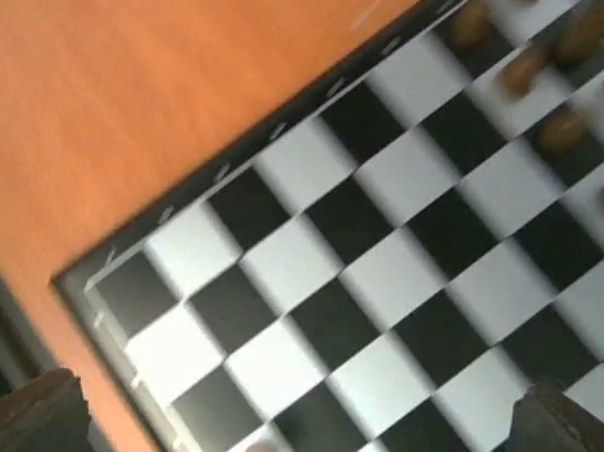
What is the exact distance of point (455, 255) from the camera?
26.3 centimetres

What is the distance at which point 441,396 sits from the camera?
256 mm

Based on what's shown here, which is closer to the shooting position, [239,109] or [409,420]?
[409,420]

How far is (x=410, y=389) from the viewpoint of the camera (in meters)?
0.257

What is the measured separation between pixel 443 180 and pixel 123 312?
0.502 ft

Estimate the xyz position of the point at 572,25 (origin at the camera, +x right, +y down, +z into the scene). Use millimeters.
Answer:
(121, -89, 266)

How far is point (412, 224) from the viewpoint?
26.6cm

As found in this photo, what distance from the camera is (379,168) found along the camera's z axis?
0.887 feet

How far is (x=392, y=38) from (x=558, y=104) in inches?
3.15

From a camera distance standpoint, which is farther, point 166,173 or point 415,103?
point 166,173

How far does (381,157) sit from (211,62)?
99 mm

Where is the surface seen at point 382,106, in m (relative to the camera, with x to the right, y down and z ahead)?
(0.037, -0.054, 0.274)

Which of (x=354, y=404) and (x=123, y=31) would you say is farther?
(x=123, y=31)

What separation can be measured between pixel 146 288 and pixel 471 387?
146 millimetres

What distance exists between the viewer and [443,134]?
27.0cm

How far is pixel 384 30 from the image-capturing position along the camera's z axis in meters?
0.279

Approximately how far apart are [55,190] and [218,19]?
4.63 inches

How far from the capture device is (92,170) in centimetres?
29.8

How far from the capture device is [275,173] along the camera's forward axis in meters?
0.274

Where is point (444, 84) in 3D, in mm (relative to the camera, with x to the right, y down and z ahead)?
(65, -64, 273)

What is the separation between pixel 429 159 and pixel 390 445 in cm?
12.2
